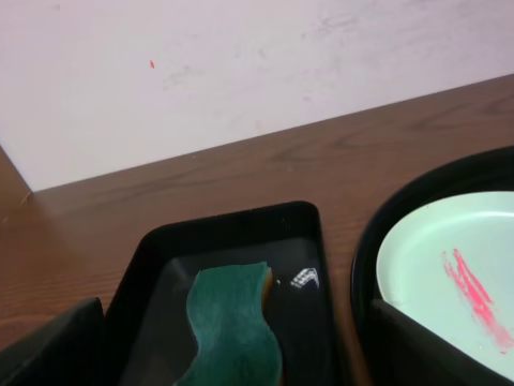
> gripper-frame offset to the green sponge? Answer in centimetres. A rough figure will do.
0 to the right, 13 down, 9 forward
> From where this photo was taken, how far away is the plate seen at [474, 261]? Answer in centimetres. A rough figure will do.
27
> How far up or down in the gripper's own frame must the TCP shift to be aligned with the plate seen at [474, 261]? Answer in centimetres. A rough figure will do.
9 down
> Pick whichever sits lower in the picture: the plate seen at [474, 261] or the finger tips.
the finger tips
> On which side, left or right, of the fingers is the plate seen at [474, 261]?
right
